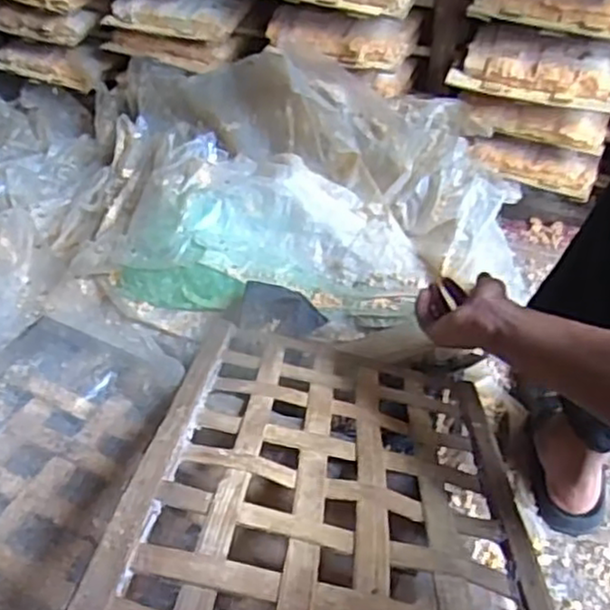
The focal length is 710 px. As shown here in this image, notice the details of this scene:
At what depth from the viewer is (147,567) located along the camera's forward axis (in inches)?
18.58

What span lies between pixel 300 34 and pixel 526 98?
34.1 cm

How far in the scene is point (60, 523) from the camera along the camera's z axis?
642mm

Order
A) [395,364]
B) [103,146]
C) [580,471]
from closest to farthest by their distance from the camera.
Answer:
[580,471]
[395,364]
[103,146]

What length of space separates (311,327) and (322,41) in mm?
430

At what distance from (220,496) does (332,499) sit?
0.101 metres

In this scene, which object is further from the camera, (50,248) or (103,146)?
(103,146)

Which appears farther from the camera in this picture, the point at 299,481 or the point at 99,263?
the point at 99,263

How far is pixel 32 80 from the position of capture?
1330 millimetres

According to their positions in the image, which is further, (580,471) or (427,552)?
(580,471)

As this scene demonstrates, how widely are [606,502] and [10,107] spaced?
1217mm

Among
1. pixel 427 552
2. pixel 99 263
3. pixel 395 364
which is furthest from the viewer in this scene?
pixel 99 263

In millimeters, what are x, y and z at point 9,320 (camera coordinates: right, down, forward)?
(-415, 23, 984)

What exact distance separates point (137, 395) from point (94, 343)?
9.4 cm

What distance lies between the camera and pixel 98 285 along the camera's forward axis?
3.337 ft

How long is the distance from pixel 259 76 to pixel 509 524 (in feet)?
2.606

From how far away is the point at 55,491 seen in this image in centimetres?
66.8

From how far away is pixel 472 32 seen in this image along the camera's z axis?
1.067 m

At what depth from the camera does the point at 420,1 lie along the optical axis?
106.1 cm

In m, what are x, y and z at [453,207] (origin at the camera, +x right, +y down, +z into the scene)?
(0.213, -0.139, 1.060)

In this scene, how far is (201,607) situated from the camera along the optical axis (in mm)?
448

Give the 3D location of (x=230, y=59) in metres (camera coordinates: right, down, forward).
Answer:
(-0.124, -0.401, 1.196)

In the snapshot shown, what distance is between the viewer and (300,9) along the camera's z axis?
1.099 meters
